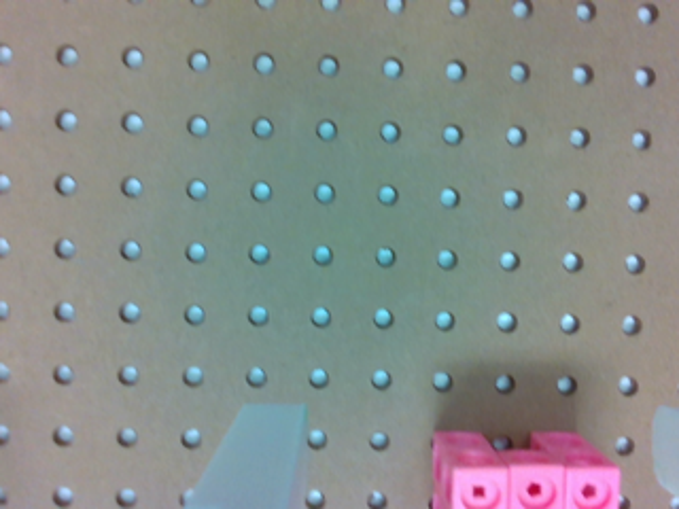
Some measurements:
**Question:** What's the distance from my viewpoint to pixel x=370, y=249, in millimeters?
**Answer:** 261 mm.

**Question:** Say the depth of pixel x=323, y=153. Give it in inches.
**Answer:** 10.2 in.

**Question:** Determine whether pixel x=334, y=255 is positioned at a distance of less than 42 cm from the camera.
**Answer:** Yes.

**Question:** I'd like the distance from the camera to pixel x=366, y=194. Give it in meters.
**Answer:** 0.260 m.

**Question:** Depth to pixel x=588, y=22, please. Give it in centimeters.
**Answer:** 25.9 cm.

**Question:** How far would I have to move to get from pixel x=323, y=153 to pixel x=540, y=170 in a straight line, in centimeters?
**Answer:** 8.7 cm.

